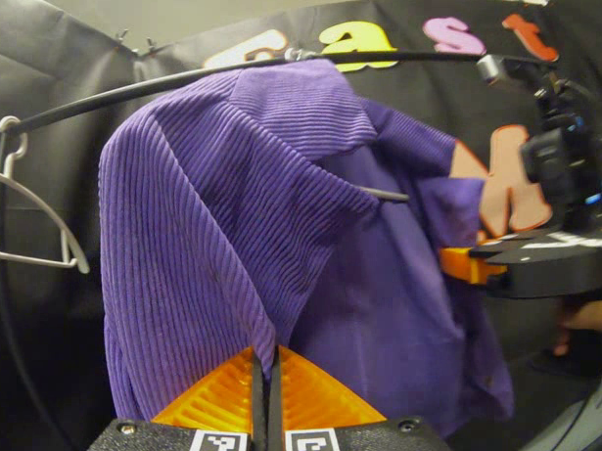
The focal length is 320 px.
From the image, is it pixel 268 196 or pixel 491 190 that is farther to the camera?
pixel 491 190

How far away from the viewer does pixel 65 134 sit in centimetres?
50.2

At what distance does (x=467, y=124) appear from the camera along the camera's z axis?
25.45 inches

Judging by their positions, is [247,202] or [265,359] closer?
[265,359]

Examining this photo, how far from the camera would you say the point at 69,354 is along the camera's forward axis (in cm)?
41.0

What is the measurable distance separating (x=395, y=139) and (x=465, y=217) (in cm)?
10.5

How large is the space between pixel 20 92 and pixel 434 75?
0.998 meters

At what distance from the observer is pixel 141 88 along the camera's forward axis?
0.257m

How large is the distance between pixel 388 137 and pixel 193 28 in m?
2.345

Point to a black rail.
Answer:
[189, 80]

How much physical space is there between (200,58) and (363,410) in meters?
1.047

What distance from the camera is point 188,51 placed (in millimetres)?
842

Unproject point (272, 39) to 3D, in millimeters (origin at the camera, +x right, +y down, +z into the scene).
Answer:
(-66, -598, 741)

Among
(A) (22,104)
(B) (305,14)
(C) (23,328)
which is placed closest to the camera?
(C) (23,328)

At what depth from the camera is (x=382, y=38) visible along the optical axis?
0.729 metres

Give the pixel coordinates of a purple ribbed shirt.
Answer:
(218,225)

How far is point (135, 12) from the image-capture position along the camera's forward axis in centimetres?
147.9

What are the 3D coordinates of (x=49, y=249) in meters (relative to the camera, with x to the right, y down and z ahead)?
(-0.441, 0.061, 0.422)

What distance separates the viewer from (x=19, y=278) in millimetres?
347
